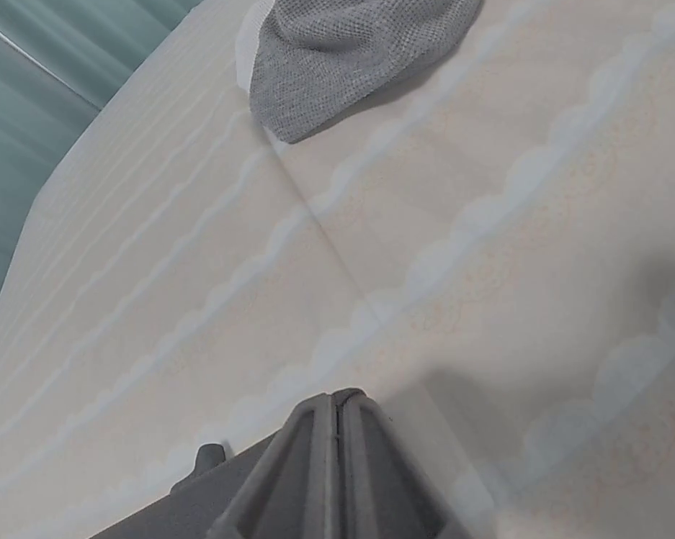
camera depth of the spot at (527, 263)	5.0 in
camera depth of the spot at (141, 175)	16.1 in
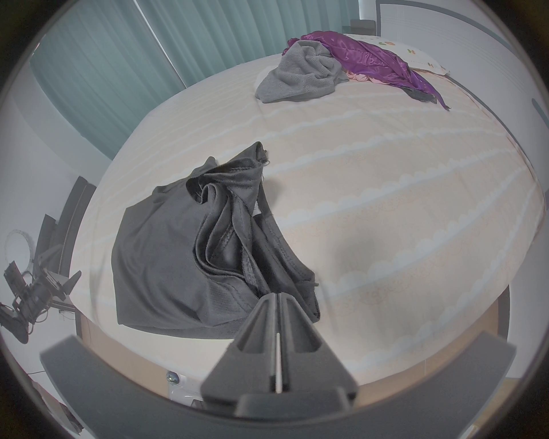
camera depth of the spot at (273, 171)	7.5 in
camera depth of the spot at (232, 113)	11.8 in
